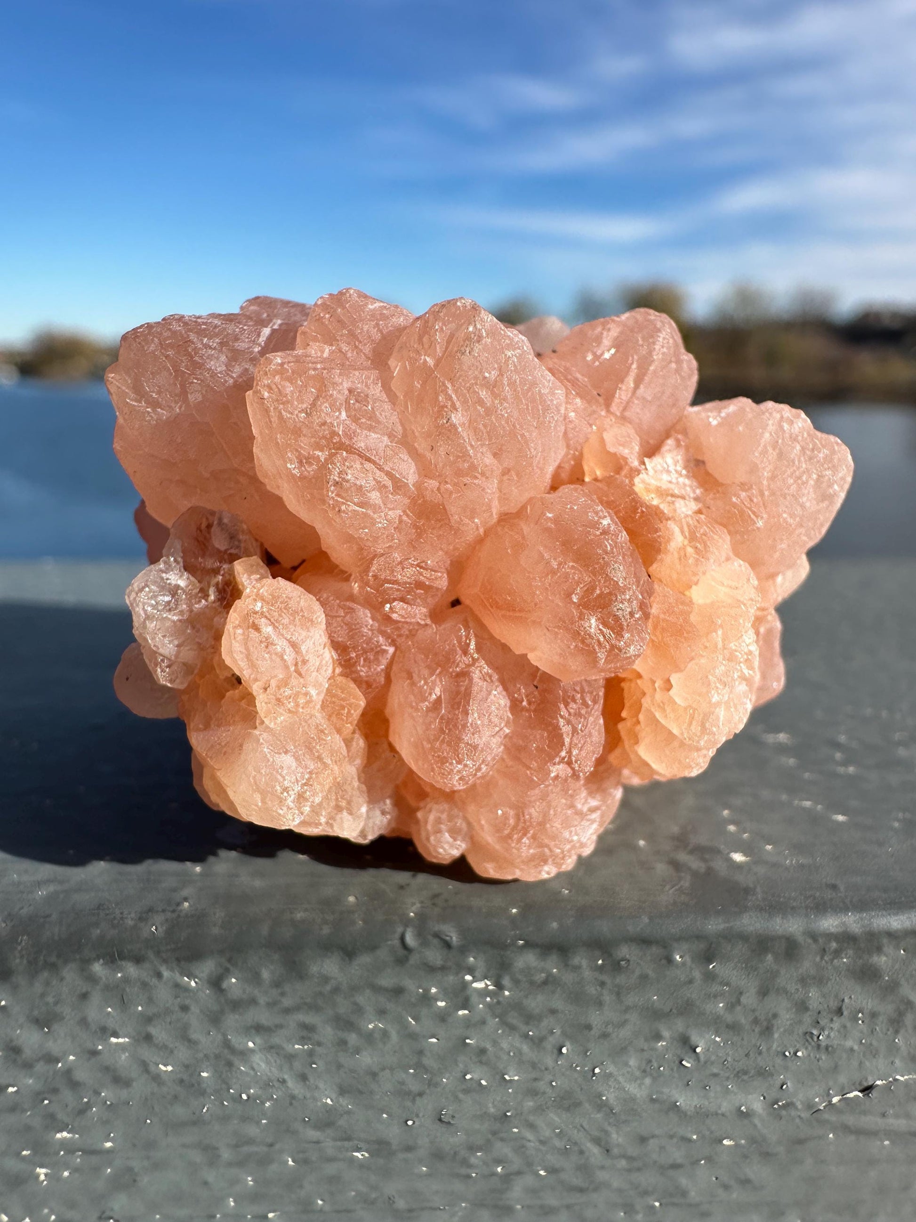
Q: How far is the raw mineral specimen from me, looking through this camera, in cm? Reply in plain English.
A: Looks like 11.5 cm.
Q: For this image, determine the depth of pixel (79,823). Use cm. Reply in plain English.
A: Looks like 12.7 cm.
Q: Camera distance of pixel (455,977), in cm? Reply in plain English.
A: About 11.4 cm.
Q: Distance of pixel (531,453) from the lens, in cm? Reply in plain English.
A: Roughly 11.0 cm.
